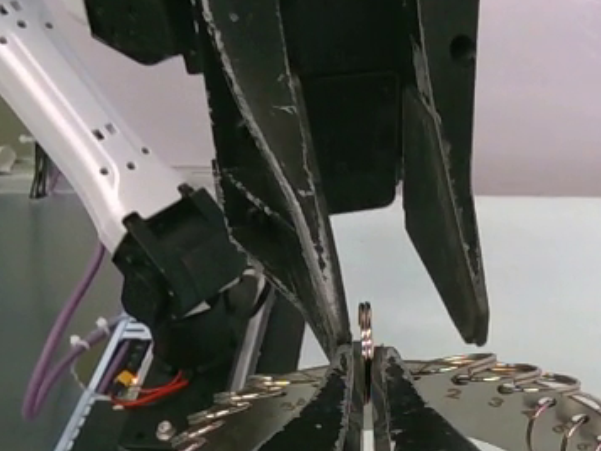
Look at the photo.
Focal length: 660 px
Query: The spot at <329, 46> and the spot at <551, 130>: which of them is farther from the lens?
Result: The spot at <551, 130>.
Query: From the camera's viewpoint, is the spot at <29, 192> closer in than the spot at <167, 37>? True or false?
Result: False.
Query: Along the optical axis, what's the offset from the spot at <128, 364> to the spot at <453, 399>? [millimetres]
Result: -409mm.
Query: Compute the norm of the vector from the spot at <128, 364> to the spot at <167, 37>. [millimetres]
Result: 343mm.
